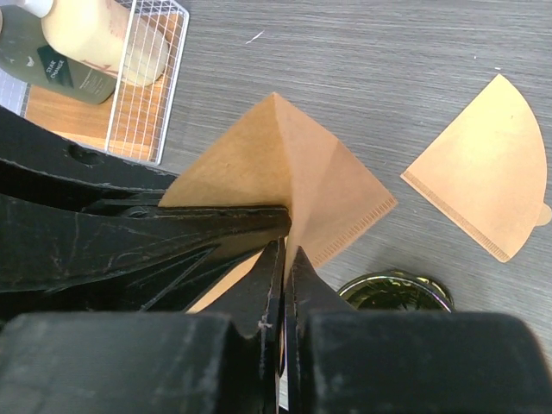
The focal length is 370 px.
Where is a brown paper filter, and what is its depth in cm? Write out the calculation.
Position in the image: (478, 172)
Endpoints: (450, 124), (550, 220)
Apparent size = sqrt((550 - 450)^2 + (220 - 124)^2) = 139 px
Real size: about 11.2 cm
Distance = focal length * real size / apparent size = 370 * 11.2 / 139 = 29.8 cm
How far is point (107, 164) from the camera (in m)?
0.11
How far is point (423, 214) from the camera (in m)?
0.34
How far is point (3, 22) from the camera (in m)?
0.38
